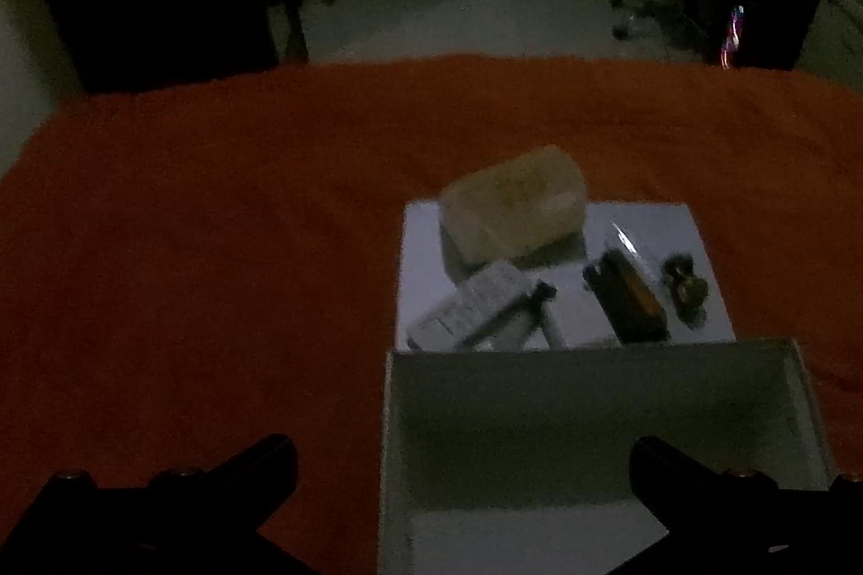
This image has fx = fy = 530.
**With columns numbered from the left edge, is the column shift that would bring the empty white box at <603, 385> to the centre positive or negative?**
negative

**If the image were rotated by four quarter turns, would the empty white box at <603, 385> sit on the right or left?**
right

